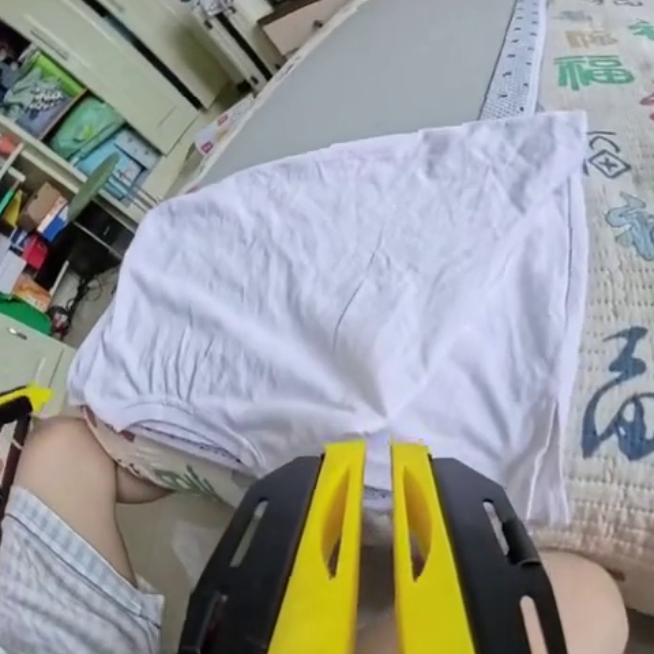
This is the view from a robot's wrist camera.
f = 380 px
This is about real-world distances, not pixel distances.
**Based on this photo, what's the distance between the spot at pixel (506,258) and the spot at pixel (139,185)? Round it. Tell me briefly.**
Somewhere around 295 centimetres.

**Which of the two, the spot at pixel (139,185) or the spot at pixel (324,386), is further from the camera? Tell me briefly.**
The spot at pixel (139,185) lies farther out.

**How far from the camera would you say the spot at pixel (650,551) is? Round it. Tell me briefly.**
Roughly 18 centimetres from the viewpoint.

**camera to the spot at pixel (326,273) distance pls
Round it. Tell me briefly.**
Roughly 39 centimetres.

